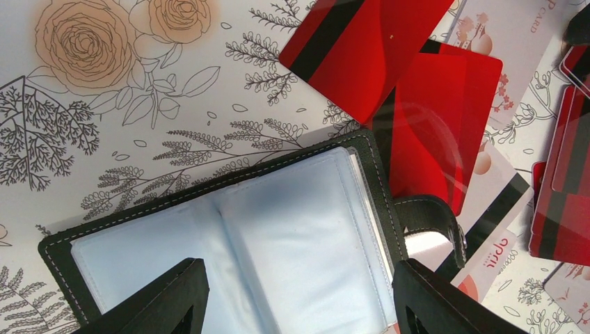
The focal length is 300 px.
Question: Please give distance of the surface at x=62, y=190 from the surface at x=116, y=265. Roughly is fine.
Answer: 42mm.

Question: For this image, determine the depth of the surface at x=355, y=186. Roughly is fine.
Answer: 142mm.

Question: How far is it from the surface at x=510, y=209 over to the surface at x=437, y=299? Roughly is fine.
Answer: 138mm.

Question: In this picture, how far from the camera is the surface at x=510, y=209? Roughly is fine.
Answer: 172mm.

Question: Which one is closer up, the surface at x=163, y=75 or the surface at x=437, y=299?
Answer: The surface at x=437, y=299.

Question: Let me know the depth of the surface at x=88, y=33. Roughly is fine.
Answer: 127mm.

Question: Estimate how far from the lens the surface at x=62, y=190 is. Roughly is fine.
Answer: 132mm.

